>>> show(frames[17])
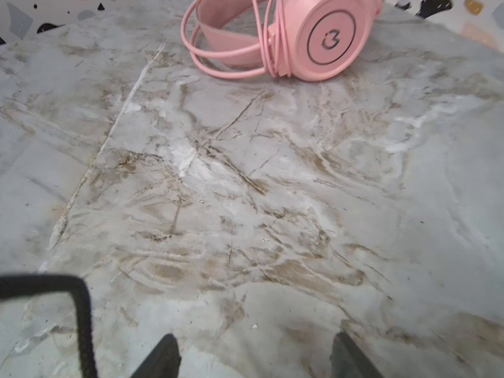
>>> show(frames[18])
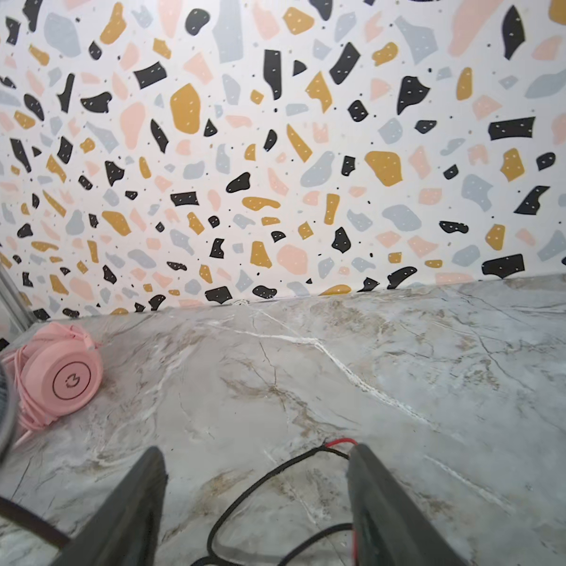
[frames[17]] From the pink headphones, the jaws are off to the left as seen in the photo.
